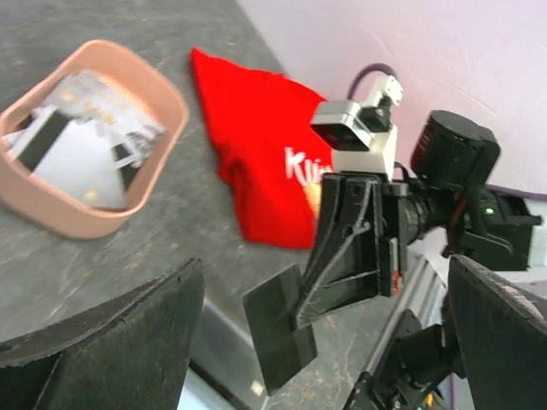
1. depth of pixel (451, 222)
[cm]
That's 37.4 cm.
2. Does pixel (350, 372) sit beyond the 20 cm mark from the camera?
Yes
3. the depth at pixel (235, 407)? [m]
Looks like 0.321 m.
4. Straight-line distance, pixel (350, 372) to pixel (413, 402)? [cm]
approx 10.6 cm
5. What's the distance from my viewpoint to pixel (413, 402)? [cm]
The camera is 48.7 cm from pixel (413, 402).
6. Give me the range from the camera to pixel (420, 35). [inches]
27.5 in.
